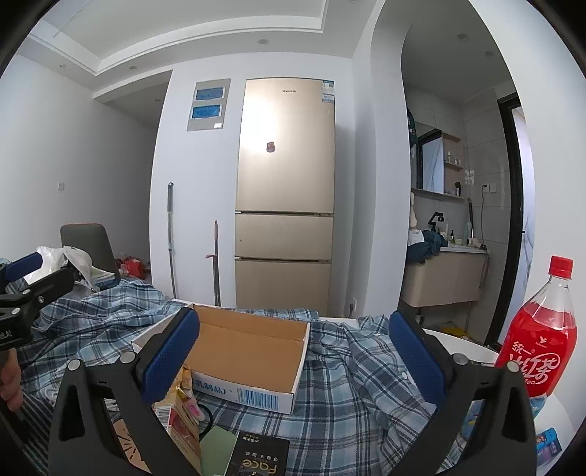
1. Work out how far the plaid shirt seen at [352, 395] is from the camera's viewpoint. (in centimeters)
It's about 23.7 centimeters away.
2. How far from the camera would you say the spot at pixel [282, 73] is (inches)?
Close to 59.8 inches.
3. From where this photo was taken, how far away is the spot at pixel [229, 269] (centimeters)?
Somewhere near 172.4 centimeters.
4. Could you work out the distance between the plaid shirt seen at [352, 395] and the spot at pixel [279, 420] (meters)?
My estimate is 0.099 meters.
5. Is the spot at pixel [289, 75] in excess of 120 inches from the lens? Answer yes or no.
No
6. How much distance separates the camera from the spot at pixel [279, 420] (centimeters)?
Maybe 20.1 centimeters.
